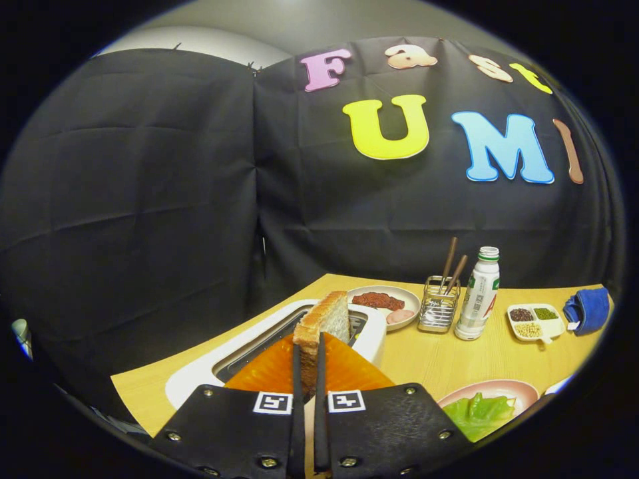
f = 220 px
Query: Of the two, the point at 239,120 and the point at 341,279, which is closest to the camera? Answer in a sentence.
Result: In this photo, of the point at 239,120 and the point at 341,279, the one closer to the camera is the point at 341,279.
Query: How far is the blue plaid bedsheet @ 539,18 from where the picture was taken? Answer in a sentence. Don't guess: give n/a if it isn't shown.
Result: n/a
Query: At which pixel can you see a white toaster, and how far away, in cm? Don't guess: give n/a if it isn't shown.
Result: 375,332, 17.7 cm
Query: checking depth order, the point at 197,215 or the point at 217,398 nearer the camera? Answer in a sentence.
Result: Of the point at 217,398 and the point at 197,215, the one nearer the lens is the point at 217,398.
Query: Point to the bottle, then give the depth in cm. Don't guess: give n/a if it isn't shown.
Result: 478,293, 29.3 cm
